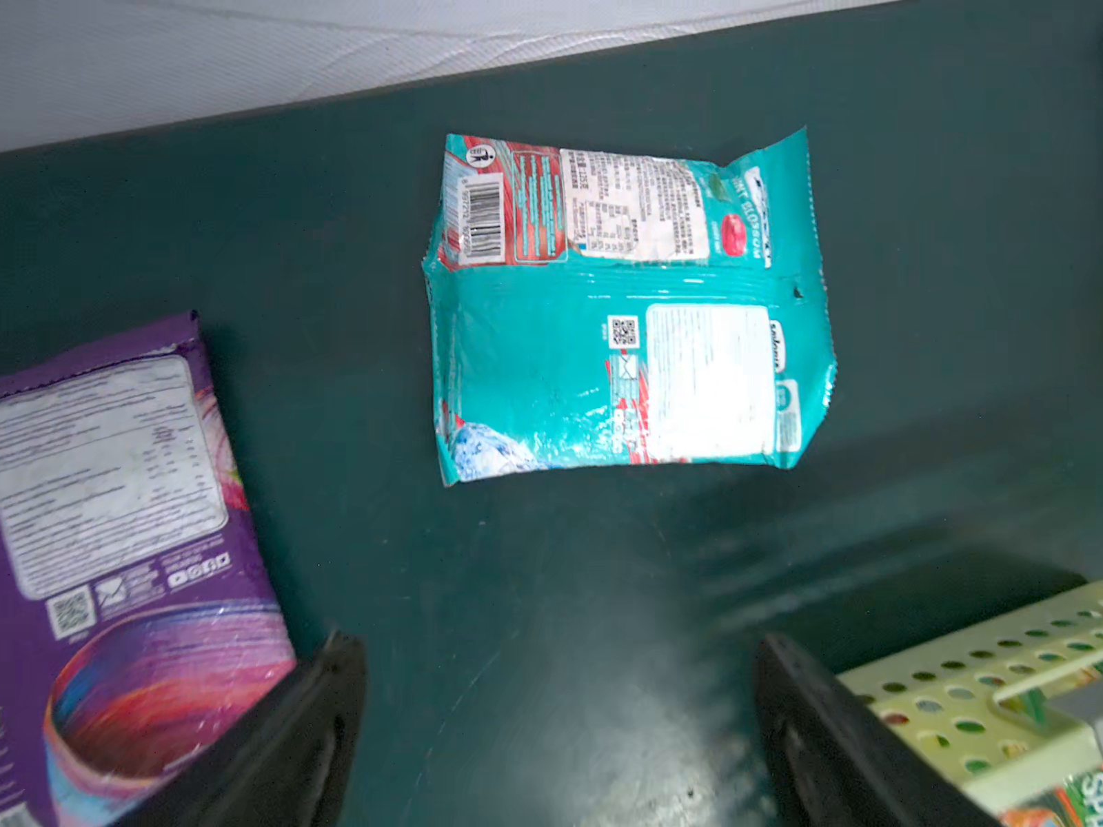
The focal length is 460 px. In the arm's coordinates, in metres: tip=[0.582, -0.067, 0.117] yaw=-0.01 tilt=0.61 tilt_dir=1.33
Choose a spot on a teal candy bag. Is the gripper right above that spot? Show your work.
Teal candy bag: pixel (633, 340)
Going straight down, the gripper lands at: (521, 562)
Gap right in the image ≈ 0.041 m
Gap up in the image ≈ 0.083 m
Image right, in the arm's axes = (cos(yaw), sin(yaw)) = (cos(-0.01), sin(-0.01)) = (1.000, -0.010)
Image up, in the arm's axes = (-sin(yaw), cos(yaw)) = (0.010, 1.000)
Move = gap right × image right + gap up × image up = 0.041 × (1.000, -0.010) + 0.083 × (0.010, 1.000) = (0.042, 0.083) m
New position = tip + move = (0.582, -0.067) + (0.042, 0.083) = (0.624, 0.016) m
Distance to move = √(0.042² + 0.083²) = 0.093 m
Lined up (within 0.02 m)? 0.093 ≥ 0.02, so no
